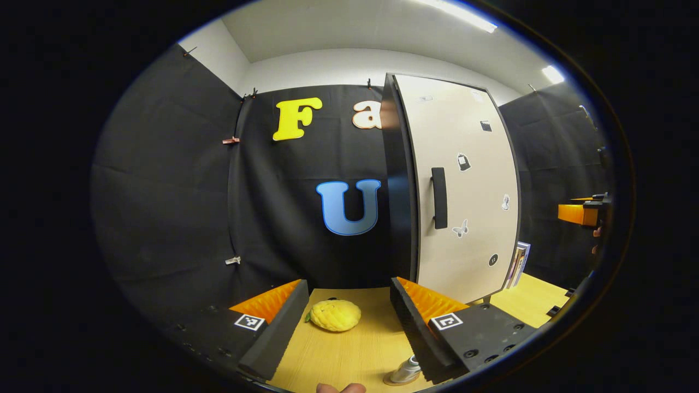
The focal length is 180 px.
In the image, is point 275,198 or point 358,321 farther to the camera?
point 275,198

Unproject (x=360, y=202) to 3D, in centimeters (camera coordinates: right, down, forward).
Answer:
(5.6, 1.8, 82.8)

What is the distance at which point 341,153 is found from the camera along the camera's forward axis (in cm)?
84.0

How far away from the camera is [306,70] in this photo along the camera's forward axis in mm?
849

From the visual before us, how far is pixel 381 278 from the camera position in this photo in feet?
2.714

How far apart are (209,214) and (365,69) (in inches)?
53.31

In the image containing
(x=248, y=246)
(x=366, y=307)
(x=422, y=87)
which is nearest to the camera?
(x=422, y=87)

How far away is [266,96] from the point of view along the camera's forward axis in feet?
2.603

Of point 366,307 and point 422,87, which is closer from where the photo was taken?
point 422,87

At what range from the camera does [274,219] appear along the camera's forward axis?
0.800m

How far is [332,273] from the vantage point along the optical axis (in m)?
0.817

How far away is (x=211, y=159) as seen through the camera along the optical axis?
0.593 metres

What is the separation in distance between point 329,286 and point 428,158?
830mm

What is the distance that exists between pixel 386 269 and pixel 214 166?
40.42 inches

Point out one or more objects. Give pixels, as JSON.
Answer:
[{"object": "worktop", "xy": [349, 355]}]

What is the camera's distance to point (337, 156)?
2.746 feet

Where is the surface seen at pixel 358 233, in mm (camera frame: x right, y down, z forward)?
(49, 190, 827)

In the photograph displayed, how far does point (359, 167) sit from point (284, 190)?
0.392 meters
